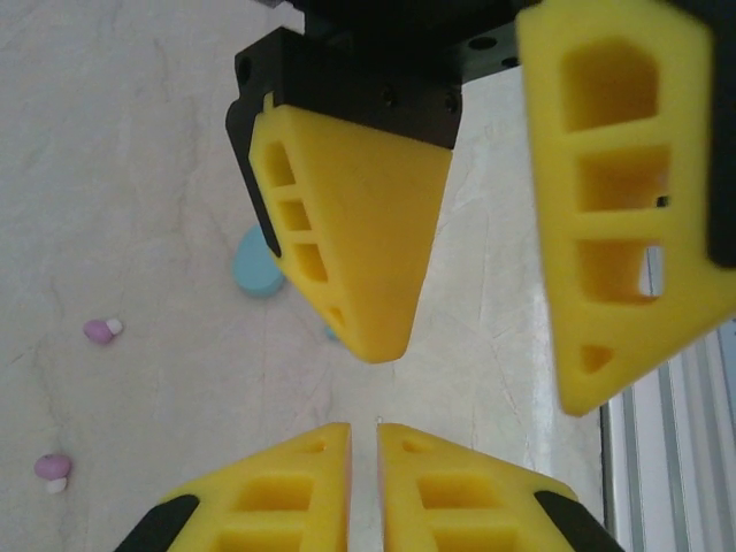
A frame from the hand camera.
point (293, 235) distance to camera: 0.108 m.
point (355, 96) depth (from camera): 0.105 m.
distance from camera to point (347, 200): 0.104 m.
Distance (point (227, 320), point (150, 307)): 0.065 m.
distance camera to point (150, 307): 0.364 m.
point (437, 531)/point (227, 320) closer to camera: Point (437, 531).
